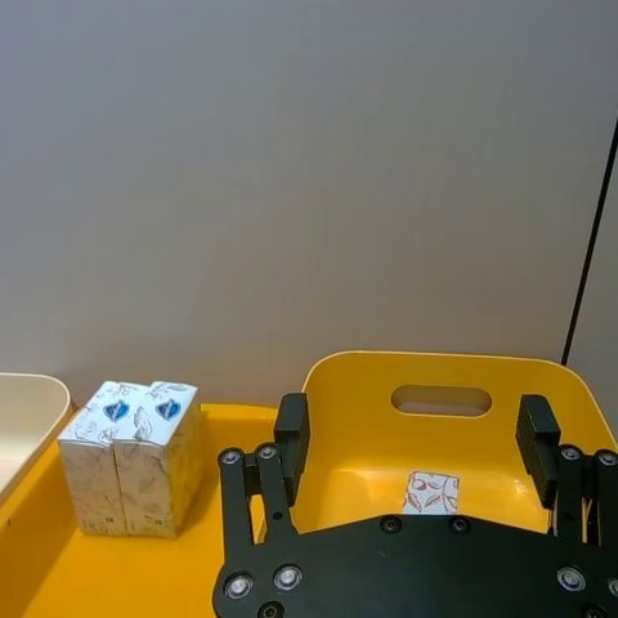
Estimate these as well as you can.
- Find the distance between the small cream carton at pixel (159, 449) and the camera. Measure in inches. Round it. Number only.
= 13
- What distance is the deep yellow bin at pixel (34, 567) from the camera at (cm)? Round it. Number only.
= 34
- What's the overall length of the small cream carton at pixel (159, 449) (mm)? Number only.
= 113
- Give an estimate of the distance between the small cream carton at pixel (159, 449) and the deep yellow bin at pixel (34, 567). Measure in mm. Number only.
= 121
